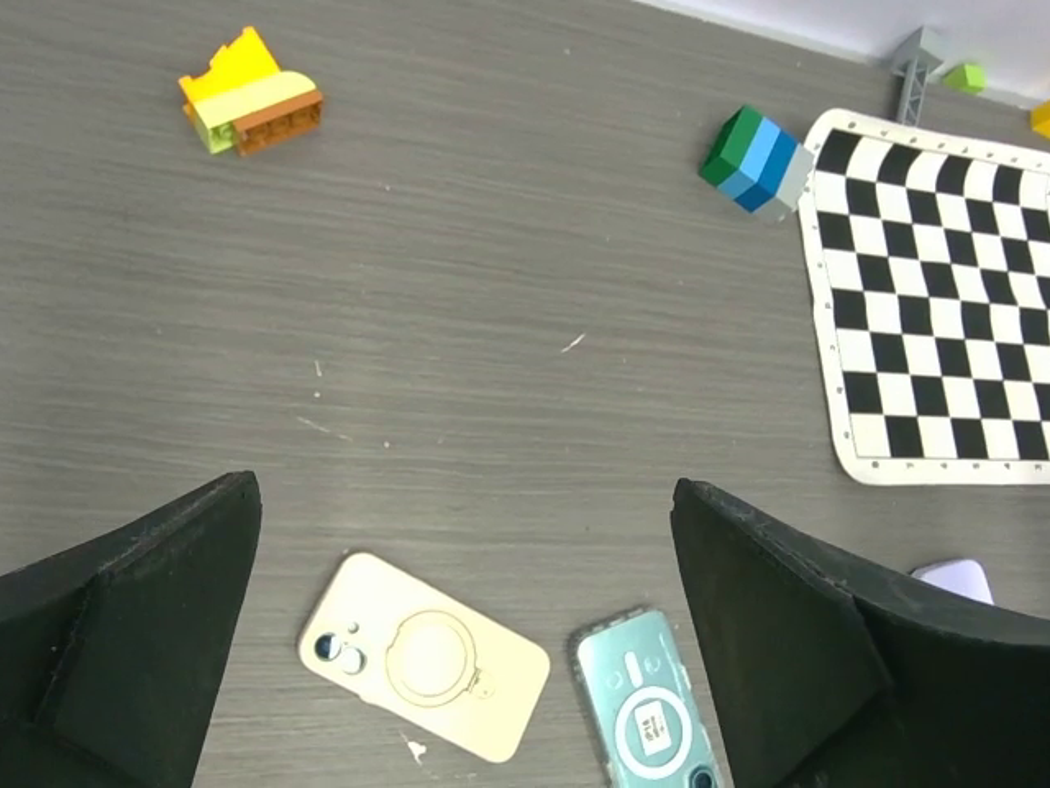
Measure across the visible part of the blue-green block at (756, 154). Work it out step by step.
Actual size ~ 7.2 cm
Edges: (730, 196), (776, 125)
Size in pixels = sqrt((776 - 730)**2 + (196 - 125)**2) = 85 px
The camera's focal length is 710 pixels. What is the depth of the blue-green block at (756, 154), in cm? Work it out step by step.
Distance from the camera = focal length * actual size / size in pixels = 710 * 7.2 / 85 = 60.1 cm
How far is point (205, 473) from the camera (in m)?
0.434
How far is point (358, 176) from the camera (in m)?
0.510
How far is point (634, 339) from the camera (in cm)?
54.5
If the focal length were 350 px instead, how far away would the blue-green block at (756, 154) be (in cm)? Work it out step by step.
Distance from the camera = focal length * actual size / size in pixels = 350 * 7.2 / 85 = 29.6 cm
